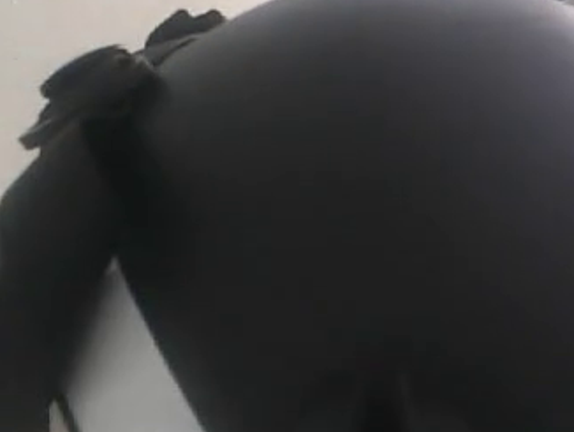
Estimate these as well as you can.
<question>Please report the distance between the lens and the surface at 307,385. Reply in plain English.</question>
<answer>About 11.6 cm from the camera.</answer>
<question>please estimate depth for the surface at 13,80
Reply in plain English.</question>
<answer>Roughly 67.9 cm.</answer>
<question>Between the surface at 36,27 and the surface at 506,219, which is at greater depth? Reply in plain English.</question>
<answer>It's the surface at 36,27.</answer>
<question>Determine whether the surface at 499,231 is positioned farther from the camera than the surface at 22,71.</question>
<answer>No.</answer>
